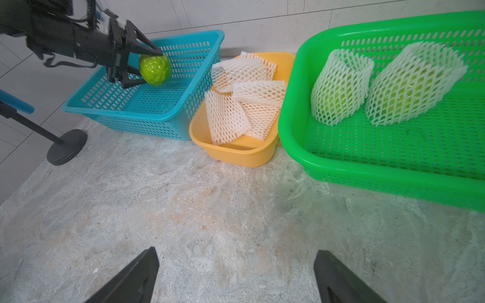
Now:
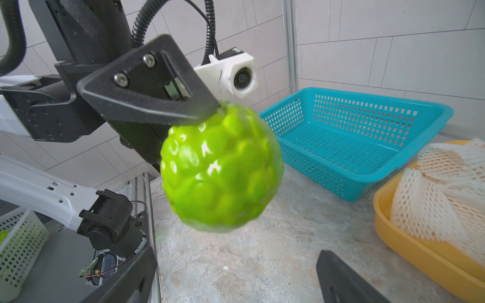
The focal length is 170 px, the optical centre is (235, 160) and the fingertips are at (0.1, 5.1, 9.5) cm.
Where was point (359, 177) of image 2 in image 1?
[165, 116]
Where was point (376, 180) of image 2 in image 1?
[176, 113]
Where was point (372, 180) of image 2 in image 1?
[172, 114]
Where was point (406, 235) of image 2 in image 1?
[216, 147]
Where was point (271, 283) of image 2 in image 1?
[141, 249]
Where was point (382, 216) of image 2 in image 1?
[195, 139]
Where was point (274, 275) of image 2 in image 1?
[143, 241]
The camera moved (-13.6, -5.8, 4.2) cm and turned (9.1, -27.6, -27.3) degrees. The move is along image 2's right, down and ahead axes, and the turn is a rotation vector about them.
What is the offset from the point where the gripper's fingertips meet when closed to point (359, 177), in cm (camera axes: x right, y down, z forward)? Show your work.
Match in image 1: (165, 116)
Lens distortion: small
Without the rotation = (165, 116) rotated by (-9.1, 27.6, 27.3) degrees = (268, 139)
Shift in x = 268 - 359 = -91 px
Pixels from centre = 268 - 235 = 33 px
Depth = (focal length × move right - pixels from centre × move ahead) / shift = (170 × (-13.6) - 33 × 4.2) / (-91) = (-2312 - 138.6) / (-91) = -2450.6 / (-91) = 26.9 cm
Right of the camera ≈ 19.8 cm
Down from the camera ≈ 2.6 cm
From the fingertips = (right, down, depth) - fingertips = (19.8, 2.6, 26.9) - (0.1, 5.1, 9.5) = (19.7, -2.5, 17.4) cm
Is that point where the fingertips would close? no
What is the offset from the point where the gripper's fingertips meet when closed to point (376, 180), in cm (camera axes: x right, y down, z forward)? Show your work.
Match in image 1: (176, 113)
Lens distortion: small
Without the rotation = (176, 113) rotated by (-9.1, 27.6, 27.3) degrees = (278, 140)
Shift in x = 278 - 376 = -98 px
Pixels from centre = 278 - 235 = 43 px
Depth = (focal length × move right - pixels from centre × move ahead) / shift = (170 × (-13.6) - 43 × 4.2) / (-98) = (-2312 - 180.6) / (-98) = -2492.6 / (-98) = 25.4 cm
Right of the camera ≈ 21.2 cm
Down from the camera ≈ 2.8 cm
From the fingertips = (right, down, depth) - fingertips = (21.2, 2.8, 25.4) - (0.1, 5.1, 9.5) = (21.1, -2.3, 15.9) cm
Is that point where the fingertips would close? no
